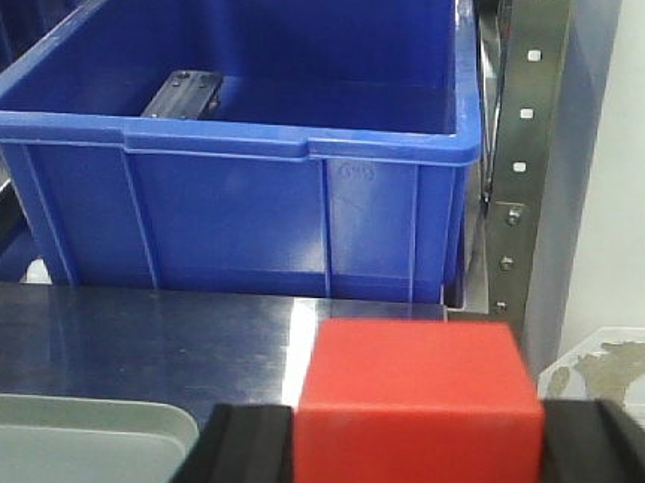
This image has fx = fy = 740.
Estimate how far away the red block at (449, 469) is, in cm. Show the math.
Real span ~ 3.4 cm
Edges: (295, 466), (537, 471)
Span in the image = sqrt((537 - 295)**2 + (471 - 466)**2) = 242 px
Depth = focal length * real span / span in the image = 740 * 3.4 / 242 = 10.4 cm
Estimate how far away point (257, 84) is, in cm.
89.1
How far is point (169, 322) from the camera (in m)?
0.516
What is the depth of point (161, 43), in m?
0.779
